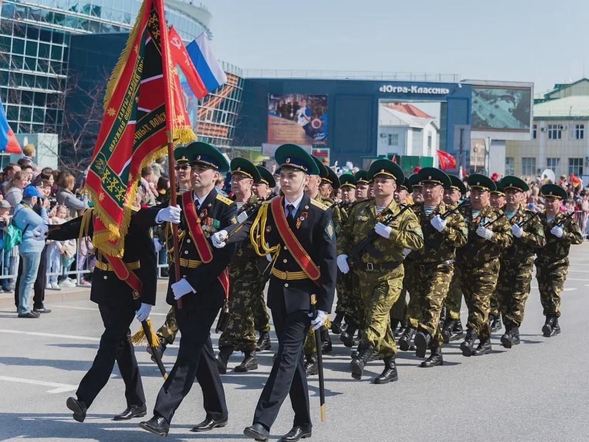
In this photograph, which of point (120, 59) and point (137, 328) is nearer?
point (120, 59)

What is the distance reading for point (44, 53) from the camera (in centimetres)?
5416

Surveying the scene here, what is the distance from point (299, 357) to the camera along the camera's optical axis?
22.4ft

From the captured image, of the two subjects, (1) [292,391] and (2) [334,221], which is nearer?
(1) [292,391]

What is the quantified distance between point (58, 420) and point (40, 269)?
5.93 meters

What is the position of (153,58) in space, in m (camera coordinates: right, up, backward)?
(-1.04, 1.20, -7.14)

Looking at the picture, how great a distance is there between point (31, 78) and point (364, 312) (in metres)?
45.2

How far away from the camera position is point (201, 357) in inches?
276

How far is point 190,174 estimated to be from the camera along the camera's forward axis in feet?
25.0

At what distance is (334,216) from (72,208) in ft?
17.5

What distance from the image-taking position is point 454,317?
11656mm

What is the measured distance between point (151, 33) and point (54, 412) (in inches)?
119

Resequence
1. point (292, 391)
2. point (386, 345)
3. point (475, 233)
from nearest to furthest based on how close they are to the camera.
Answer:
point (292, 391), point (386, 345), point (475, 233)

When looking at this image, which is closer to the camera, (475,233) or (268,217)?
(268,217)

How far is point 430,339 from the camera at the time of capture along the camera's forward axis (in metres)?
10.0

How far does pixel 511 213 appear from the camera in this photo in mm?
12008

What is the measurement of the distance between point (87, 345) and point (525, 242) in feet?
17.5

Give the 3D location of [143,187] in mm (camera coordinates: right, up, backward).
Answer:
(-2524, 552, -16109)

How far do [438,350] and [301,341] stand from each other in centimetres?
372

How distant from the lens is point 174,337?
986 cm

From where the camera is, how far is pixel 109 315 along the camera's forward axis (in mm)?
7273

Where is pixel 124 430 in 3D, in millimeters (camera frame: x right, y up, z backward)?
(-1237, -1530, -7047)

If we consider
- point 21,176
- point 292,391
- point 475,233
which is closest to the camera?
point 292,391
